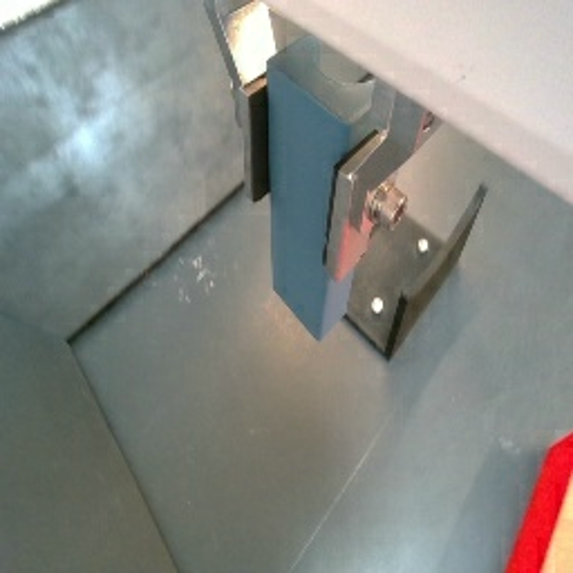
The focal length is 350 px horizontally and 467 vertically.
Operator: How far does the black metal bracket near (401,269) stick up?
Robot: It's 0.072 metres tall.
